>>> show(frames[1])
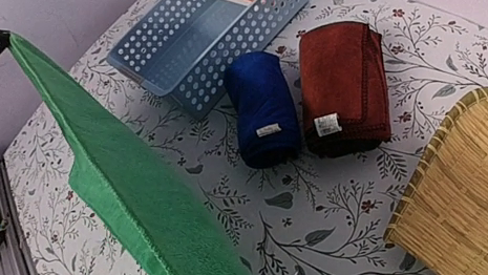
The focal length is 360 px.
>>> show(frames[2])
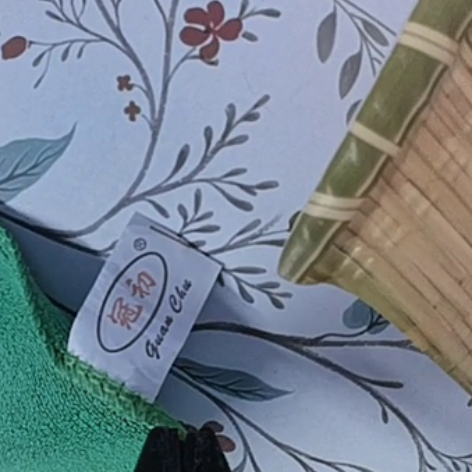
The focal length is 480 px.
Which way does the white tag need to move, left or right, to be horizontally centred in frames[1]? Left
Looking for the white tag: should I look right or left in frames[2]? Left
